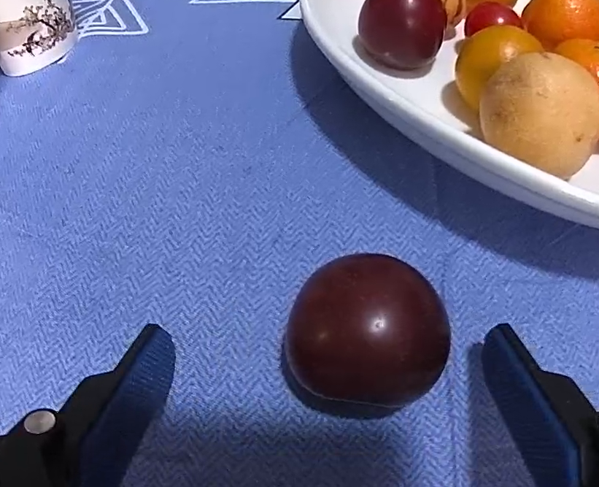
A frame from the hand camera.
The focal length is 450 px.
**Tell me which of the spot at pixel (63, 252) and the spot at pixel (547, 98) sits nearer to the lens.**
spot at pixel (547, 98)

**Tell me which of the spot at pixel (549, 161) and the spot at pixel (516, 344) sits nearer to the lens.**
spot at pixel (516, 344)

**Tell me which of the spot at pixel (273, 139) and the spot at pixel (278, 221) sits nearer to the lens.**
spot at pixel (278, 221)

**How far off is the spot at pixel (16, 177) from whoever took this picture, in centimetres? Just the number.**
16.4

**Estimate, in the real 3D scene, the distance from the spot at pixel (549, 161) to the spot at pixel (16, 177). Give it in centimetres. Just the number.**
20.4

